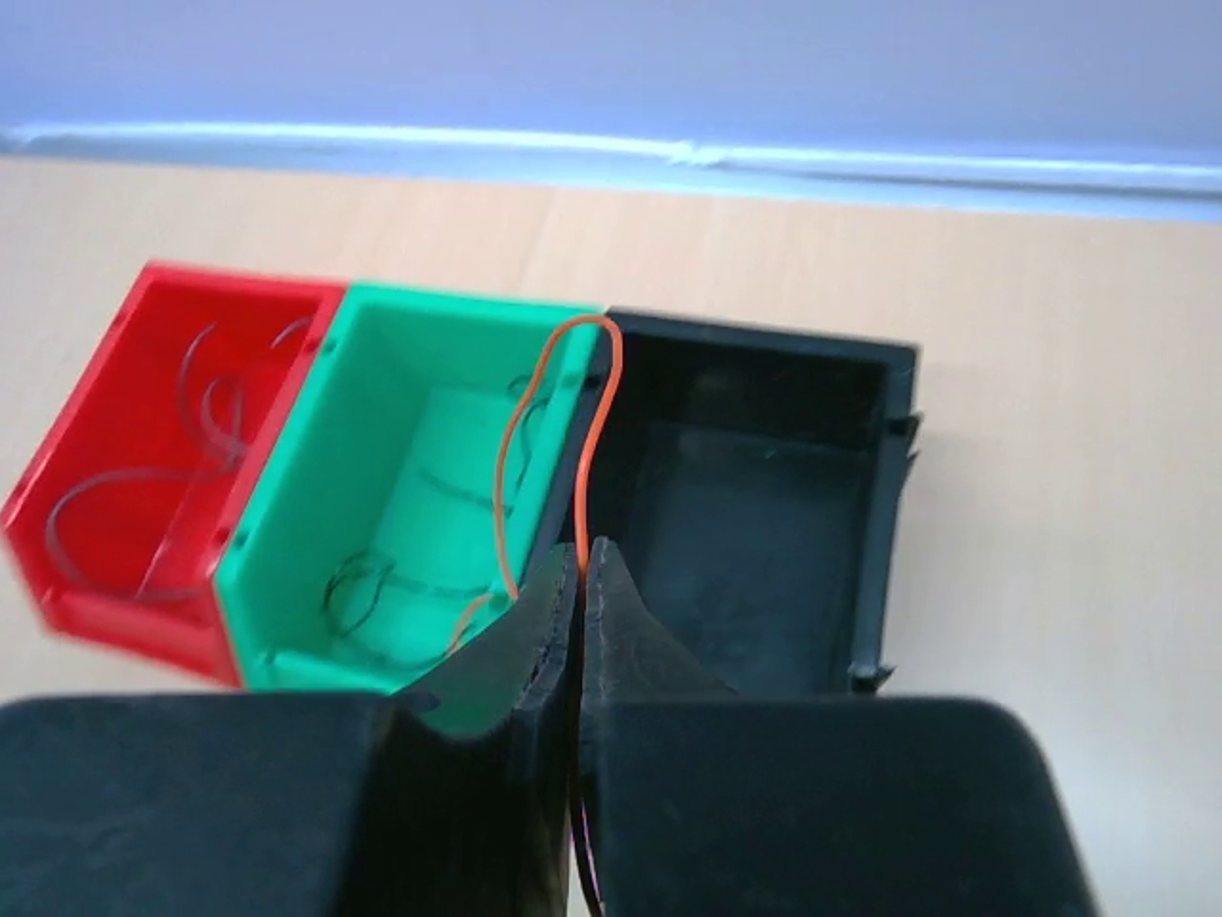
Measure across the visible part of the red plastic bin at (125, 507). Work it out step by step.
Physical size ≈ 17.8 cm
Edges: (109, 642), (209, 271)
Apparent size = √((209 − 109)² + (642 − 271)²) = 384 px
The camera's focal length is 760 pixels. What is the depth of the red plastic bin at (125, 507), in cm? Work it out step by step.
Depth = focal length × physical size / apparent size = 760 × 17.8 / 384 = 35.2 cm
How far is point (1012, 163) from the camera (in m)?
0.389
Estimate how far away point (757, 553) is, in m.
0.327
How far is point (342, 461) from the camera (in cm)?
32.9
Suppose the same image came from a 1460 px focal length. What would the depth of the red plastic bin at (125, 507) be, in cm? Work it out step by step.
Depth = focal length × physical size / apparent size = 1460 × 17.8 / 384 = 67.7 cm
